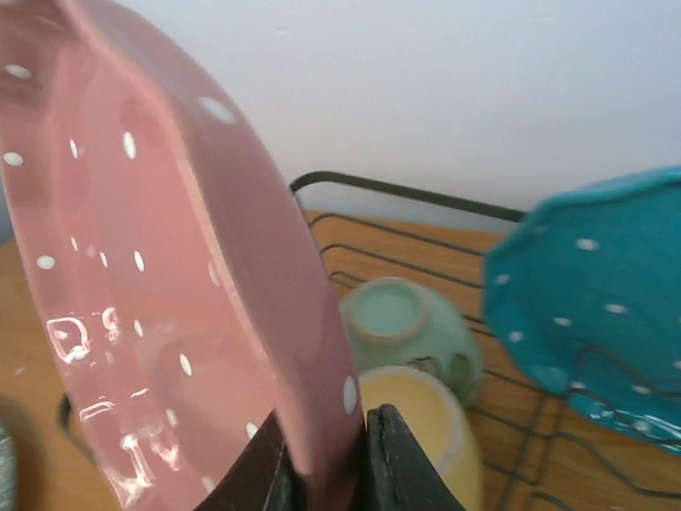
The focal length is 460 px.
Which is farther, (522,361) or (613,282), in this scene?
(522,361)

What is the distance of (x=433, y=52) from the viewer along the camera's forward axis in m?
0.367

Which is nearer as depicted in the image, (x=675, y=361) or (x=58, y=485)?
(x=675, y=361)

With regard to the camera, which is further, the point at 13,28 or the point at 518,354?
the point at 518,354

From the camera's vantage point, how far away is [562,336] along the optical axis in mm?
275

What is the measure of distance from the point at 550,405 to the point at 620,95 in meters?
0.225

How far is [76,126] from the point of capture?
0.146 metres

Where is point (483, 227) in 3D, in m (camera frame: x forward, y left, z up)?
(0.463, -0.141, 0.028)

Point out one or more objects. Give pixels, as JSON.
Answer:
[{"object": "pink plate", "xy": [152, 290]}]

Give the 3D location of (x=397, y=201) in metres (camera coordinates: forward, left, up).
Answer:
(0.487, -0.059, 0.057)

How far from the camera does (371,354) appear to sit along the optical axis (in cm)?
28.1

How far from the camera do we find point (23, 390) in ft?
1.333

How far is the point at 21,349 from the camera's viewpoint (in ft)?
1.466

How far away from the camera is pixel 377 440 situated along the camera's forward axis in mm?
72

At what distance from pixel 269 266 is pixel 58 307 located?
13.0 cm

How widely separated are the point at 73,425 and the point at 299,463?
385mm

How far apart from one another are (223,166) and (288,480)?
0.145ft

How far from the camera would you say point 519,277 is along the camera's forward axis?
0.260 meters
